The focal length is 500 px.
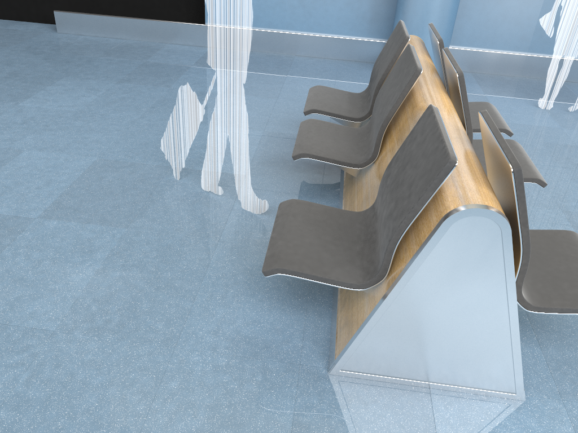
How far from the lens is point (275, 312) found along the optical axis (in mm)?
2165

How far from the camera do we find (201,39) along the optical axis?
5.74m

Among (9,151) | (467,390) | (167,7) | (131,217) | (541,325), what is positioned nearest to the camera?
(467,390)

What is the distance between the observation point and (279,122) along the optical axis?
3.99 metres

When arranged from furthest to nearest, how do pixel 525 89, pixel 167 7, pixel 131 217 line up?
pixel 167 7, pixel 525 89, pixel 131 217

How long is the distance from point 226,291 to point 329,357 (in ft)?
1.88

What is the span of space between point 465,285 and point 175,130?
6.33 ft

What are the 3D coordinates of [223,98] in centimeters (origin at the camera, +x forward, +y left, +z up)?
(260, 34, 61)

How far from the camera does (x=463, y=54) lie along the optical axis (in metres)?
5.50

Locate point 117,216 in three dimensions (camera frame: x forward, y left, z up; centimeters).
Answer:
(271, 93, 0)

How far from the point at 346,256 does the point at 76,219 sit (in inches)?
61.4

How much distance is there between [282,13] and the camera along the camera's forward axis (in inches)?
217

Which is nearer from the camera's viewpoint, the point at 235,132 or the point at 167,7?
the point at 235,132

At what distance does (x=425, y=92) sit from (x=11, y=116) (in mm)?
3057

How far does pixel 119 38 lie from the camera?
585 centimetres

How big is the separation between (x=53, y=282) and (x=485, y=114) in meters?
1.93

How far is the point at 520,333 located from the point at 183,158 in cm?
201

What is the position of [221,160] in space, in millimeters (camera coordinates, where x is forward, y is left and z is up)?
(2796, 377, 311)

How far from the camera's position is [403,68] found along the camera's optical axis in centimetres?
253

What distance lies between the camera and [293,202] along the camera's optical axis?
2155mm

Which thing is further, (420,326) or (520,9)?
(520,9)

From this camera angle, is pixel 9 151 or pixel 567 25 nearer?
pixel 9 151

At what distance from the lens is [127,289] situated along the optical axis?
223 cm
